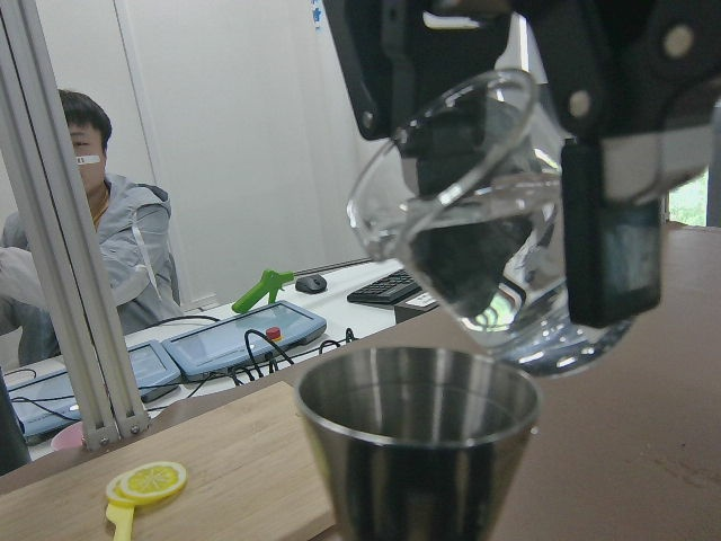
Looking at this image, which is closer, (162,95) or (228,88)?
(162,95)

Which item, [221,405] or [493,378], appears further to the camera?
[221,405]

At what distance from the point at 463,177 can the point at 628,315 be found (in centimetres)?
5.6

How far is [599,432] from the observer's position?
0.506m

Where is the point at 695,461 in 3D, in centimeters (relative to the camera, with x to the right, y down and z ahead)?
(28.7, 16.2, 44.8)

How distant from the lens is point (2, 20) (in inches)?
18.80

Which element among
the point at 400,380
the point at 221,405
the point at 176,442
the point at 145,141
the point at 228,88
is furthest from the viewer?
the point at 228,88

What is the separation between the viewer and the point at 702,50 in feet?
0.312

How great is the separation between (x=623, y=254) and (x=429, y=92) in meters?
0.069

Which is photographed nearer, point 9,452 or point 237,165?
point 9,452

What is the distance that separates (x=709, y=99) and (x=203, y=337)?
1.102m

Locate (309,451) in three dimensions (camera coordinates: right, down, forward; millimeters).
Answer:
(-50, 173, 509)

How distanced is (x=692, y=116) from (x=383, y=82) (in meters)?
0.084

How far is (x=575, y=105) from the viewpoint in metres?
0.116

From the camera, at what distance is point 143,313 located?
1317mm

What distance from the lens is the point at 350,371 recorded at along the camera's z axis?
0.800 ft

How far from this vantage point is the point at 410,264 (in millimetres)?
156

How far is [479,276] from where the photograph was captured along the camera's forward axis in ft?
0.504

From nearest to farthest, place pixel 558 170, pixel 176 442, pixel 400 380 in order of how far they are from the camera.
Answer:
pixel 558 170, pixel 400 380, pixel 176 442

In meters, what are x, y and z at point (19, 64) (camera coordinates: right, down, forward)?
(-0.322, -0.197, 0.491)

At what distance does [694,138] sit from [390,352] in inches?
6.47

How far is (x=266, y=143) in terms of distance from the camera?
108.53 inches

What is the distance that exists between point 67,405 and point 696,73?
3.268 ft
